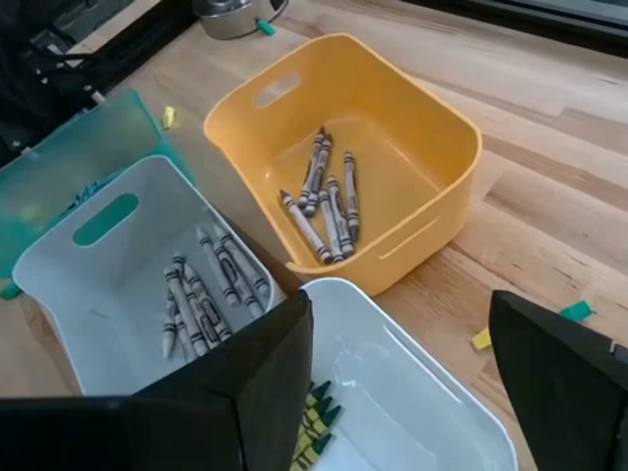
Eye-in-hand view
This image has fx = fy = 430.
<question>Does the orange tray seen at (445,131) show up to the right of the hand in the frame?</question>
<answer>yes</answer>
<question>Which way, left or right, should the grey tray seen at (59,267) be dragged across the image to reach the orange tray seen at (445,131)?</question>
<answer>right</answer>
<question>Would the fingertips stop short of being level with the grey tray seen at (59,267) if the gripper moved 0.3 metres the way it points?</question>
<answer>no</answer>
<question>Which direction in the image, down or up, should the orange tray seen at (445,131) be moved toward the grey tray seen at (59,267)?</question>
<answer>down</answer>
